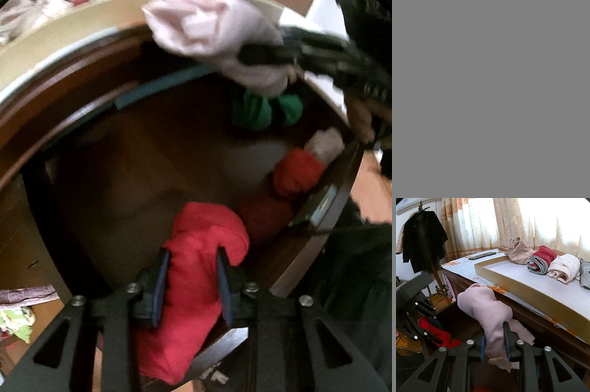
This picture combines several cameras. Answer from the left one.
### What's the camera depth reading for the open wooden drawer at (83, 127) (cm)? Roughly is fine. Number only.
20

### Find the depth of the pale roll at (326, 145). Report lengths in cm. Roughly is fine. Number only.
18

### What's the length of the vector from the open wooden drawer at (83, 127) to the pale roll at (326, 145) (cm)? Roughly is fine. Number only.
31

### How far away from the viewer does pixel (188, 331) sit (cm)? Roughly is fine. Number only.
8

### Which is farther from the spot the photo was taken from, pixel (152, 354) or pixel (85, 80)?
pixel (85, 80)

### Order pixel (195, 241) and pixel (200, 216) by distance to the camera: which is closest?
pixel (195, 241)

